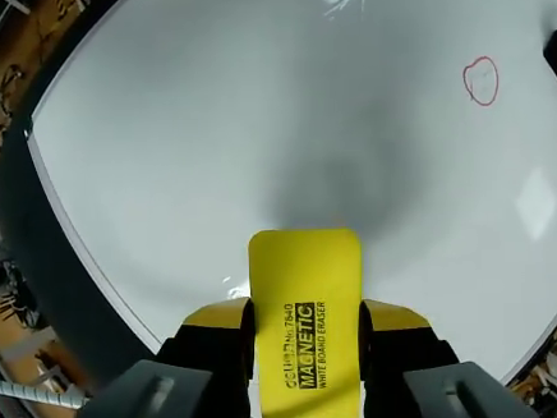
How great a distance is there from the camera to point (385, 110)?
16.6 centimetres

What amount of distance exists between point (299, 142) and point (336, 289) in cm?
10.6

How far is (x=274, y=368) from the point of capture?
10.0 centimetres

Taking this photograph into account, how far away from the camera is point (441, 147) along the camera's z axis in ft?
0.535

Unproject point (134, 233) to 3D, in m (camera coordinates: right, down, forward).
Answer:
(-0.116, 0.021, 0.195)

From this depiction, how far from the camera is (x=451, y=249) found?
167mm

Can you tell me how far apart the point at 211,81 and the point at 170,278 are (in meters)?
0.151

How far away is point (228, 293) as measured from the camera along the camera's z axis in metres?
0.188

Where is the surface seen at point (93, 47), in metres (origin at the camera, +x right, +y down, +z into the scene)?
(-0.198, -0.157, 0.192)

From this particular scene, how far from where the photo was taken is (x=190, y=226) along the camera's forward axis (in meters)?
0.188

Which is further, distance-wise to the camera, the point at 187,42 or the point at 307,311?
the point at 187,42

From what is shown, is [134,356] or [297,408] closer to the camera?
[297,408]

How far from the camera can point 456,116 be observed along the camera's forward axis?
159mm

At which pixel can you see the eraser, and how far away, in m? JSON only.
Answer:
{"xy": [303, 326], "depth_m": 0.102}

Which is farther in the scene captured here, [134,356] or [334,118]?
[134,356]

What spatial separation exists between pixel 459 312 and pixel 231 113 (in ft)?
0.765

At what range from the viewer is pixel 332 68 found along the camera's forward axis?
16.8 centimetres

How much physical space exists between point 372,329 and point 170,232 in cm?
15.7
